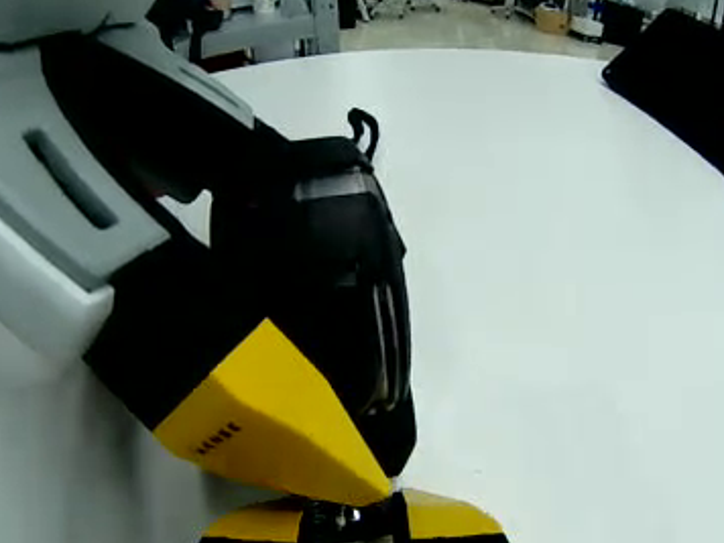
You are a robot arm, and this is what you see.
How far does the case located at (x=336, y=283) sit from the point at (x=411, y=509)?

5.5 cm.

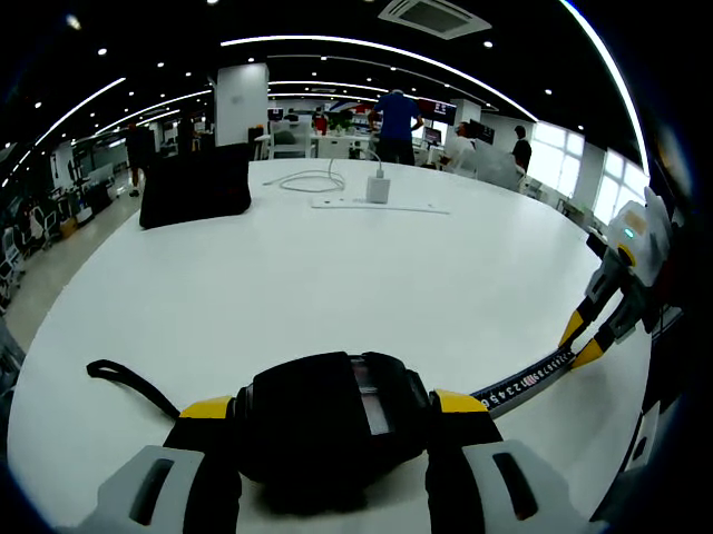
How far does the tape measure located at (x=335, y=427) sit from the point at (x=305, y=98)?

685.8 cm.

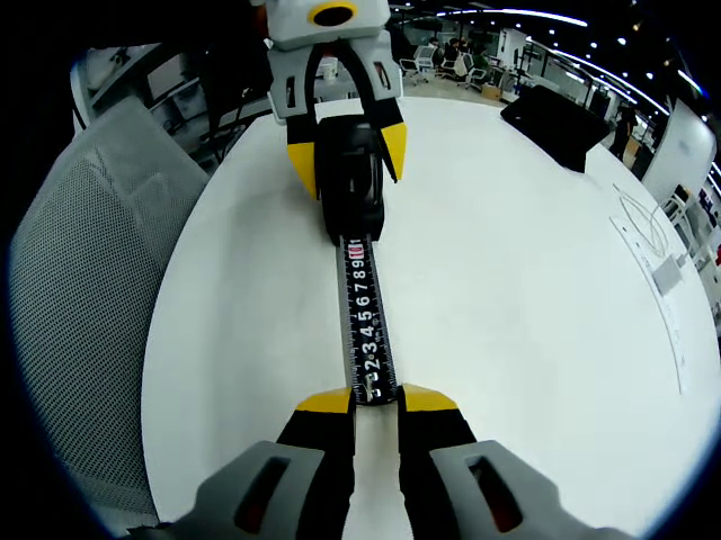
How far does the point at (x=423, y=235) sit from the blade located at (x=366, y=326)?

9.3 cm.

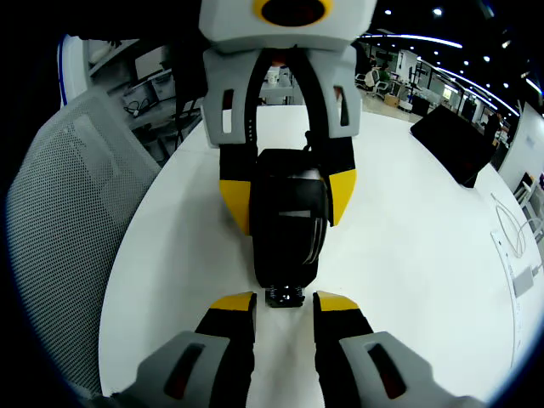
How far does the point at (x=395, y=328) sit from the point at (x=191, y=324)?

16.6 cm.

